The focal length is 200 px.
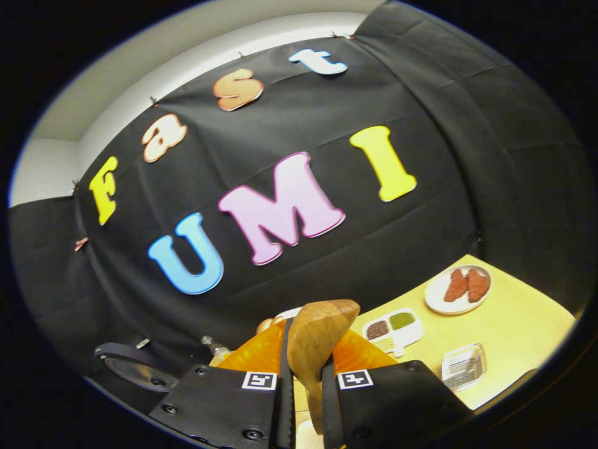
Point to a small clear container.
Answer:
(461, 366)

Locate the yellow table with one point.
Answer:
(521, 324)

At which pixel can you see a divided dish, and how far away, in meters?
(393, 328), 0.436 meters

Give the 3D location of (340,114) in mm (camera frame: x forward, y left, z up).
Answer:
(662, -158, 490)

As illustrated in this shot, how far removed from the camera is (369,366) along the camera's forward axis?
0.066m

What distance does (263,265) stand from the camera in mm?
670

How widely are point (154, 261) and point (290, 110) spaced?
2.865ft

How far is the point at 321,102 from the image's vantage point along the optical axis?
0.655 m

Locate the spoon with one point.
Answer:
[315, 340]

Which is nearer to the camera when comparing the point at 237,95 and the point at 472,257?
the point at 472,257

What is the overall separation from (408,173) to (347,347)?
2.607ft

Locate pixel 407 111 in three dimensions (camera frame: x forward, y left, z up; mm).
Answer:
(686, -494, 598)

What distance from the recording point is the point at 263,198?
64.9 cm

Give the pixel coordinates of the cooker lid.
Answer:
(131, 368)

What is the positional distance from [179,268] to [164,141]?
0.593 meters

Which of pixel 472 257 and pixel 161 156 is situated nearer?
pixel 472 257

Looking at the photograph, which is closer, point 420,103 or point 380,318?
point 380,318

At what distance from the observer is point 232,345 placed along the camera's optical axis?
683 mm

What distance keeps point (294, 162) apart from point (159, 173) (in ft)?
1.810

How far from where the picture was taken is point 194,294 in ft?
2.193

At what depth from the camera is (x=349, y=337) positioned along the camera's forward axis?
9.7 centimetres

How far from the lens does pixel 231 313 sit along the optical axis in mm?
678
